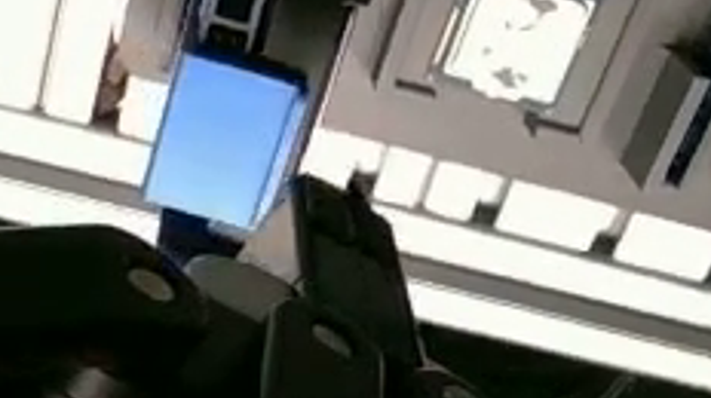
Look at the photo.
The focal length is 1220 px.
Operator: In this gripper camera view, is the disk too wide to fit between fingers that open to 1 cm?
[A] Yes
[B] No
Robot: [A] Yes
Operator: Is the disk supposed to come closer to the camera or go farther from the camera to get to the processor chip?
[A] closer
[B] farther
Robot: [B] farther
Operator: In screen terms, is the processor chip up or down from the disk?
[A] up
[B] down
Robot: [A] up
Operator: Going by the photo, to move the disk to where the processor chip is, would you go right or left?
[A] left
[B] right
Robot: [B] right
